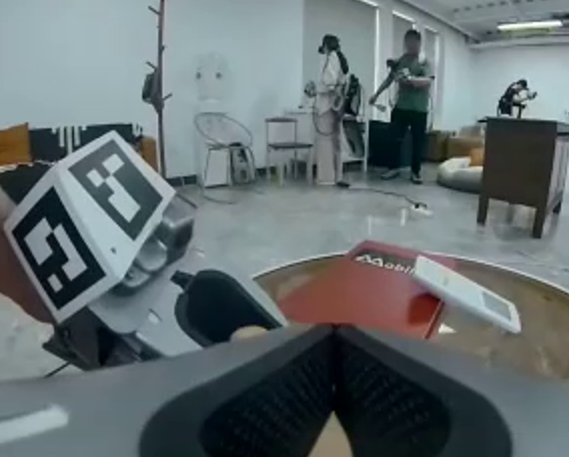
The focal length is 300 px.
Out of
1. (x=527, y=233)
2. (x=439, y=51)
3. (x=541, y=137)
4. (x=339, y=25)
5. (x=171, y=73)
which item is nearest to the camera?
(x=541, y=137)

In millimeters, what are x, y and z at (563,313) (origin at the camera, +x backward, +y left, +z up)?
(-364, -440, -159)

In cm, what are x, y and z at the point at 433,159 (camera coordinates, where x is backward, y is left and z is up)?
(-448.0, -245.8, 110.8)

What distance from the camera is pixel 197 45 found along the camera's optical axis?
2.671 meters

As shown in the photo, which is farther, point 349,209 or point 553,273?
point 349,209

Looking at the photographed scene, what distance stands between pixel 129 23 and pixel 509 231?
11.861 ft

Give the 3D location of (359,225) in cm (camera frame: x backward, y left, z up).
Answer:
(-196.8, -49.7, 1.4)

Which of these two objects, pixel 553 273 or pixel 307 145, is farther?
pixel 307 145

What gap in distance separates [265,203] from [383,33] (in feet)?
11.420

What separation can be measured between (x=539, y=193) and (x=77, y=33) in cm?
384.6

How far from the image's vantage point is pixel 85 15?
6.931 ft

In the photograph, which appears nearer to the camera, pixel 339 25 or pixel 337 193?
pixel 337 193

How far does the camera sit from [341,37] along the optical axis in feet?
11.640

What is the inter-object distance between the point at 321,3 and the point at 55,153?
3472mm

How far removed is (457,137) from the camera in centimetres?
404.4

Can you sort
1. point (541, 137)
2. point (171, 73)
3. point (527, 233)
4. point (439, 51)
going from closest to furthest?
point (541, 137) < point (527, 233) < point (171, 73) < point (439, 51)

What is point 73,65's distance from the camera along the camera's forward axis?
2.229 m

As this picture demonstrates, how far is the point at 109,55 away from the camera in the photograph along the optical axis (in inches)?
92.33

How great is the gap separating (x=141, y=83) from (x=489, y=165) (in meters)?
3.031

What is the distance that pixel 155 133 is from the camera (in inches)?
109.33

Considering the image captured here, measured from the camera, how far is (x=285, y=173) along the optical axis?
11.479 feet

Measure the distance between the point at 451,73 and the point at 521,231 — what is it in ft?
13.606

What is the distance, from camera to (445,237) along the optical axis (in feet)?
5.532
